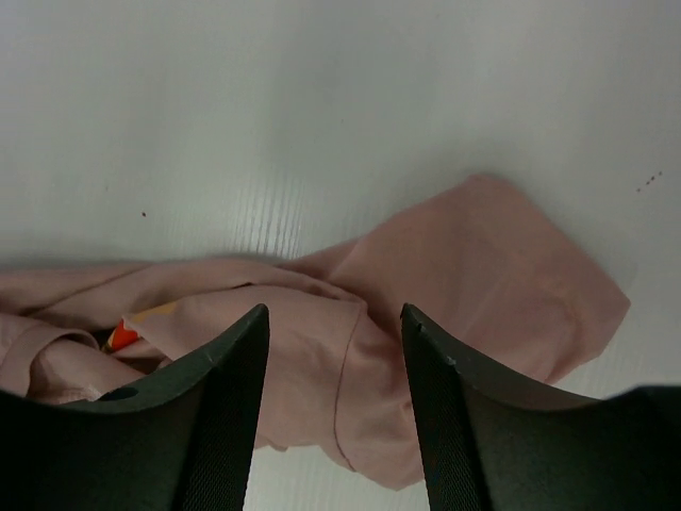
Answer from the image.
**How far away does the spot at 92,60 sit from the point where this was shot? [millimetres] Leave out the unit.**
246

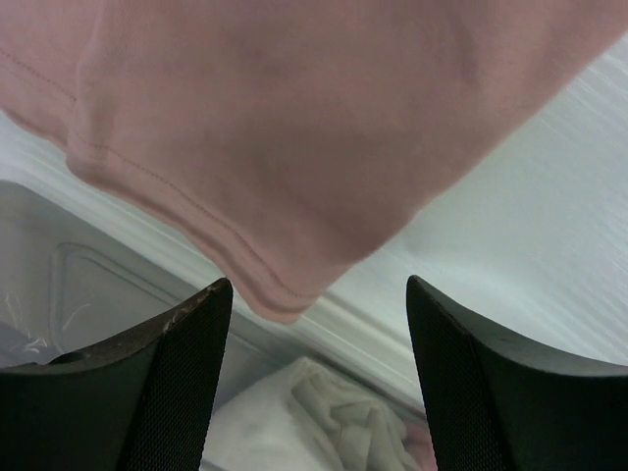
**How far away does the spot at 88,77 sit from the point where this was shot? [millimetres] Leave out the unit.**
155

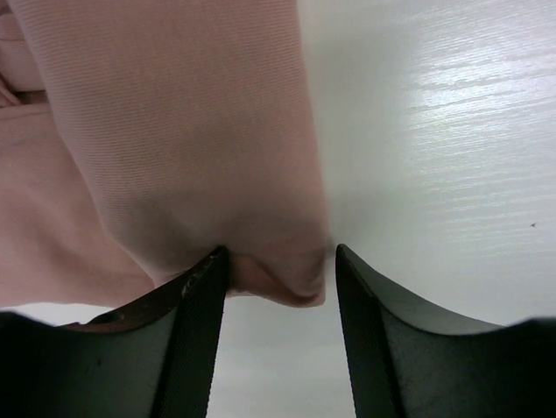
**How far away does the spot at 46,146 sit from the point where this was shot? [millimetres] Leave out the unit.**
135

